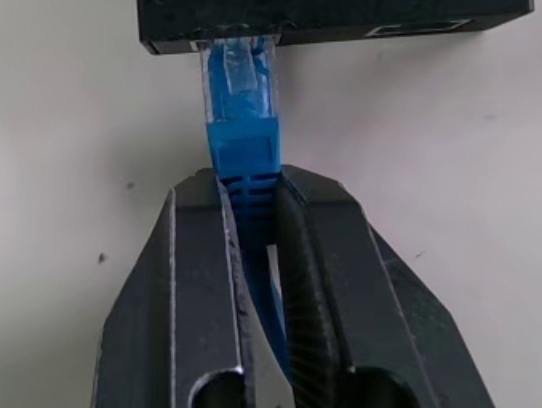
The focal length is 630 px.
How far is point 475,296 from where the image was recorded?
4.08 inches

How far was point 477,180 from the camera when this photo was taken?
0.342ft

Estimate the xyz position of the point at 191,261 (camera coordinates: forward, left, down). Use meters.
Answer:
(0.070, 0.009, 0.006)

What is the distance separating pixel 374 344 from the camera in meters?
0.065

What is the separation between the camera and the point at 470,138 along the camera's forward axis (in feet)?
0.343

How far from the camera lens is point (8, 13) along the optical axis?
0.103 m

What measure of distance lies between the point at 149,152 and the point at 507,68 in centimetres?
5.9

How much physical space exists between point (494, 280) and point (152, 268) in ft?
0.189

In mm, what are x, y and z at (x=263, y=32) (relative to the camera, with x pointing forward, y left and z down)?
(84, 1, -23)

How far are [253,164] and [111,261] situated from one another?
30 mm

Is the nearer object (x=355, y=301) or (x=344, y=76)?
(x=355, y=301)

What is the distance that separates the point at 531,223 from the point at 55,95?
80 mm

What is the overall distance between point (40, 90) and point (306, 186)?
1.96 inches

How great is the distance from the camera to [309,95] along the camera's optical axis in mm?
104

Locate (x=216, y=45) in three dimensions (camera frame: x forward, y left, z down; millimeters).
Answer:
(86, 8, -22)

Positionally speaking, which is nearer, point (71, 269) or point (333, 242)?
point (333, 242)

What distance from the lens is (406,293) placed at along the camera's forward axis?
0.236 feet

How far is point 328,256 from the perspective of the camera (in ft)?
0.237

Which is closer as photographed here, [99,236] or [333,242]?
[333,242]

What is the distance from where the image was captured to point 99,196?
0.103 metres
